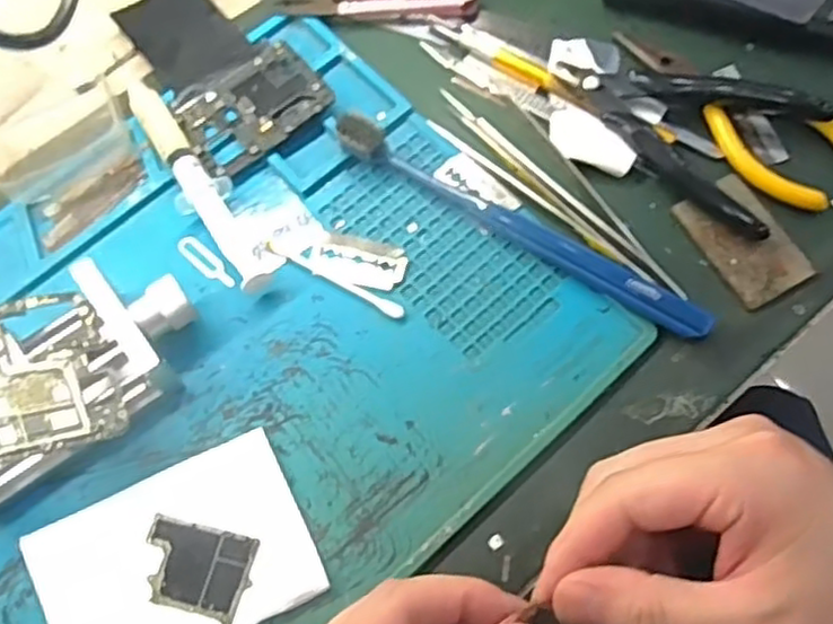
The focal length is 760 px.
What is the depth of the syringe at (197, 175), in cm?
33.9
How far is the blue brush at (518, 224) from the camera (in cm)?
33.3
